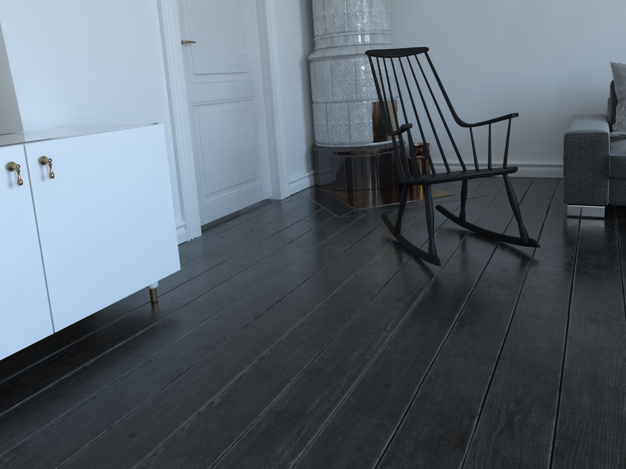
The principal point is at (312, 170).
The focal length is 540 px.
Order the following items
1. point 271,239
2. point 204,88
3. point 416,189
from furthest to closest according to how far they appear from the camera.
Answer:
point 416,189 > point 204,88 > point 271,239

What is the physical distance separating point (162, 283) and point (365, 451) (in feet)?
4.74

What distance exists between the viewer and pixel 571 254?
2.43m

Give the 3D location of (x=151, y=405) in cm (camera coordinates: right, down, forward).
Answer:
(-45, 66, 150)

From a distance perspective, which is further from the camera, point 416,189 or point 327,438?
point 416,189

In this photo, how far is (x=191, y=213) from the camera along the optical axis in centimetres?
311

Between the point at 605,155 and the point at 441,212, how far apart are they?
915mm

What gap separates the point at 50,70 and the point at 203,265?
113cm

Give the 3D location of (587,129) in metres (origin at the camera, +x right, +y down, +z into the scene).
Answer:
(1.51, -0.23, 2.96)

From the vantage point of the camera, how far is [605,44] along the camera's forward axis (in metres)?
3.78

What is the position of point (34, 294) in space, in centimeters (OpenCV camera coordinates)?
(-86, 38, 166)

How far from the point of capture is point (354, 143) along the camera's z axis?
13.4ft

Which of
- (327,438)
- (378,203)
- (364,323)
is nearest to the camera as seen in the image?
(327,438)

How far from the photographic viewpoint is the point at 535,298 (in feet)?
6.59

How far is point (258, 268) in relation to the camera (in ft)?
8.36

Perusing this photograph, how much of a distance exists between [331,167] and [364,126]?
41cm

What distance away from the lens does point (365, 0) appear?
156 inches

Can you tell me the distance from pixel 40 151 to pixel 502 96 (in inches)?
135

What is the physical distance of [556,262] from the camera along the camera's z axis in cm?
236

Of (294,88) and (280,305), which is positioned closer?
(280,305)

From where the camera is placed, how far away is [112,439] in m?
1.36

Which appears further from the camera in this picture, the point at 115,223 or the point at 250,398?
the point at 115,223

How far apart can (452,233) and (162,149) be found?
1584 millimetres
